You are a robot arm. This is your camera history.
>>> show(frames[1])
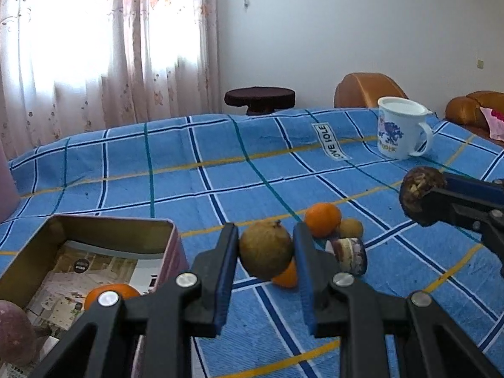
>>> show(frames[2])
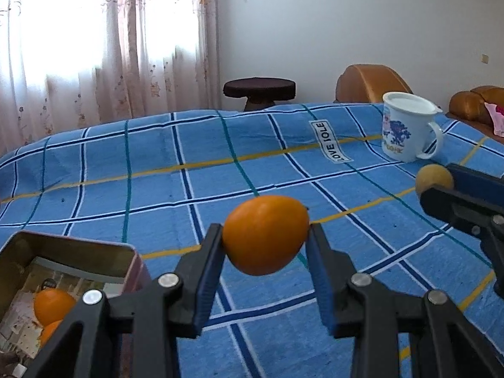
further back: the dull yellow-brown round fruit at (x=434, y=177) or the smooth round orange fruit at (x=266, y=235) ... The dull yellow-brown round fruit.
